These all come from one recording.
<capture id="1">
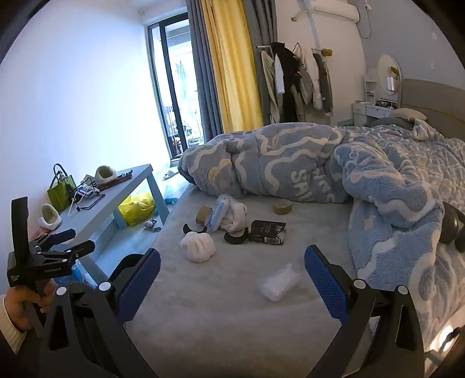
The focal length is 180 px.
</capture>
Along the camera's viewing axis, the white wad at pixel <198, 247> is 29 cm out.
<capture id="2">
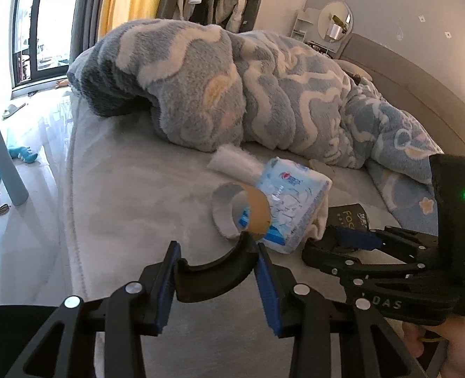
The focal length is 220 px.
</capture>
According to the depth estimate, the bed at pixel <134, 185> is 19 cm from the camera.
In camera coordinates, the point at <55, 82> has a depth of 123 cm.
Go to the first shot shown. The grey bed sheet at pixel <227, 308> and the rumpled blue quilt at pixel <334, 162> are 42 cm apart.
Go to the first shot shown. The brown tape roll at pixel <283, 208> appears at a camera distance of 41 cm.
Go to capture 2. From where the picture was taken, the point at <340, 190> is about 32 cm away.
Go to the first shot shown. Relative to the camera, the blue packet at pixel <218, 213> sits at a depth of 37 cm.
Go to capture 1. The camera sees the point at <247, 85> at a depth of 172 cm.
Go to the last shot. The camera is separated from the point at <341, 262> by 14 cm.
